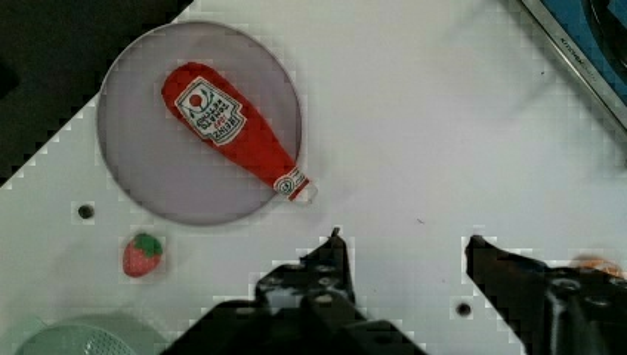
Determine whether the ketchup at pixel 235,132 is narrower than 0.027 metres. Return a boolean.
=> False
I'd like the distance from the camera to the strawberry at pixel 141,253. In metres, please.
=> 0.526 metres, roughly.
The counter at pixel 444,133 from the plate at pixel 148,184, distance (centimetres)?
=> 35.7 centimetres
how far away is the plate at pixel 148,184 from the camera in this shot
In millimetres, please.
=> Approximately 538 millimetres.
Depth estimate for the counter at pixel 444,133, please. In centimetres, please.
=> Estimated at 55.2 centimetres.
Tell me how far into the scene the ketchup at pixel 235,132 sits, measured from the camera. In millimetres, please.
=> It's about 496 millimetres away.
